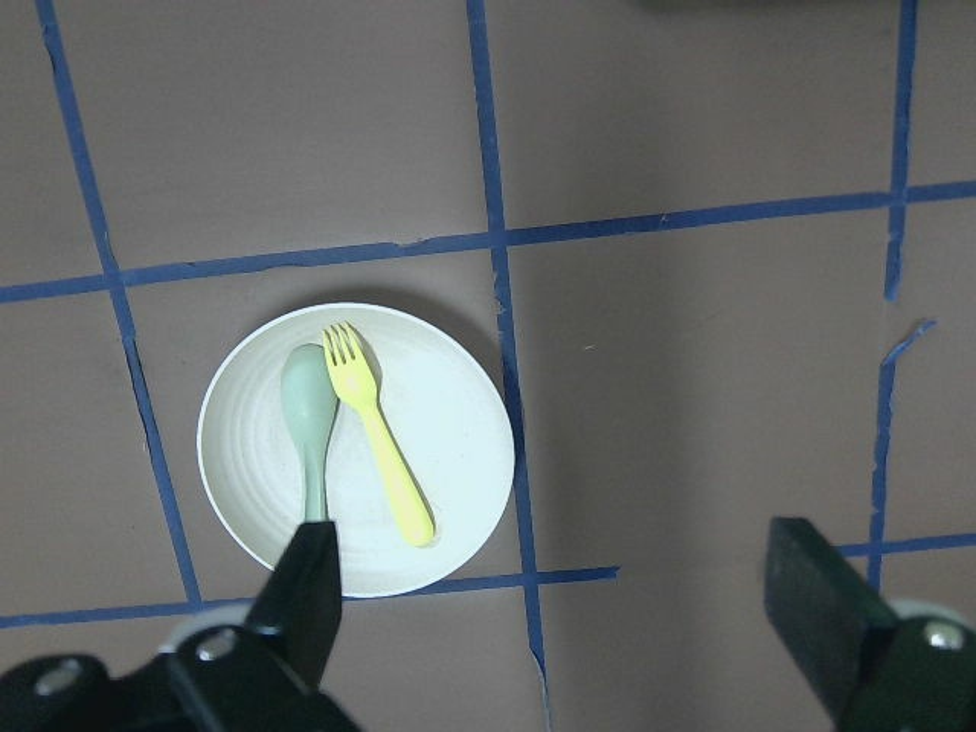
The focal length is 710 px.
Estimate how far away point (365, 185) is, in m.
0.426
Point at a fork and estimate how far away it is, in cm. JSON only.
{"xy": [354, 382], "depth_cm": 43.9}
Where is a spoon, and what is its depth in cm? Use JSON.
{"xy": [310, 403], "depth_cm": 44.2}
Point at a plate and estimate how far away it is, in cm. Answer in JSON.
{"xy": [443, 404], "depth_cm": 46.4}
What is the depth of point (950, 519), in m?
0.485
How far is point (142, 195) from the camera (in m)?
0.428
